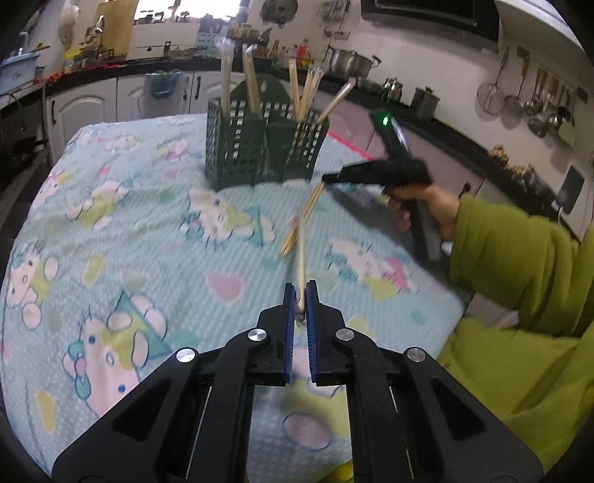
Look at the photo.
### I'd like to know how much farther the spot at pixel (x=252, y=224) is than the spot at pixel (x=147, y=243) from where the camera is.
0.065m

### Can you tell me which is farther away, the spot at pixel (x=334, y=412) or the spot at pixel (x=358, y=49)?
the spot at pixel (x=358, y=49)

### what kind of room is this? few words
a kitchen

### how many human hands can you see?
There is one human hand visible.

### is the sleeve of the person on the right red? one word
Green

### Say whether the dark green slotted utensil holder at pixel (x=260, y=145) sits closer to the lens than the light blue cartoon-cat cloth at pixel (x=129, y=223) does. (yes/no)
no

